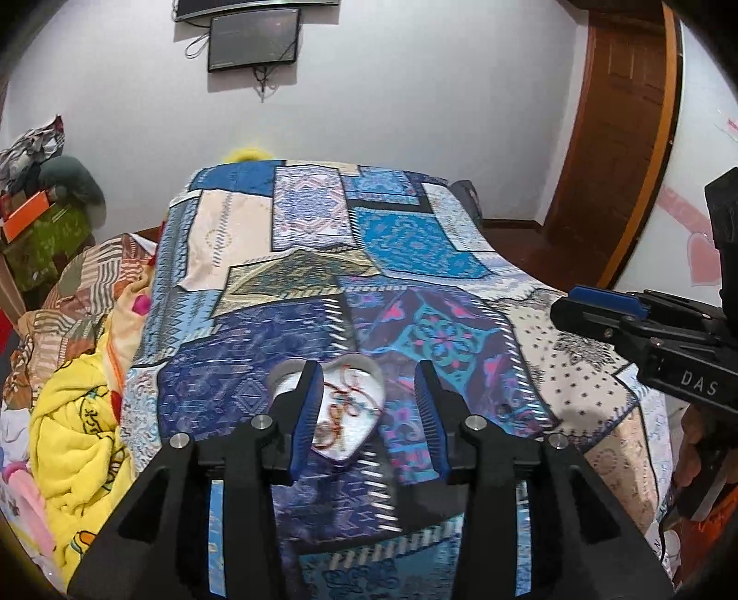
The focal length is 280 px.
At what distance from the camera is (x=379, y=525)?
0.527ft

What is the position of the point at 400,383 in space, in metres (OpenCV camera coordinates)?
(0.029, 0.083, 0.264)

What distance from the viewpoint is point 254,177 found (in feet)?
1.999

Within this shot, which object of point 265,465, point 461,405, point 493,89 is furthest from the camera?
point 493,89

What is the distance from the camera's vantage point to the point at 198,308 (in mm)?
323

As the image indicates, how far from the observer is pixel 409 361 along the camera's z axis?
276 millimetres

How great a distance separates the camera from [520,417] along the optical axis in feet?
0.848

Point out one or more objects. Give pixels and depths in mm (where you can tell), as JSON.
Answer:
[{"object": "dark screen", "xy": [253, 39]}, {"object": "heart-shaped white dish", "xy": [343, 415], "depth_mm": 213}]

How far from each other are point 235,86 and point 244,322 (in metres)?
1.255

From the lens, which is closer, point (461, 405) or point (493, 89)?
point (461, 405)

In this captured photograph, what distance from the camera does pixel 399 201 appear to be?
0.686 meters

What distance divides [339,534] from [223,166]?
0.781 m

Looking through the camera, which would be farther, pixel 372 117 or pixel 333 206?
pixel 372 117

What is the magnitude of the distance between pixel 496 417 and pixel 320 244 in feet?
1.376

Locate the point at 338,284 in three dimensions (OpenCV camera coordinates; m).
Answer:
(-0.040, -0.017, 0.351)

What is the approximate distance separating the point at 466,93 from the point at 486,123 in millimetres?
245

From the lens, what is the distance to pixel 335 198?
63.9 cm

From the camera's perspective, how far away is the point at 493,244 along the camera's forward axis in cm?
175.5
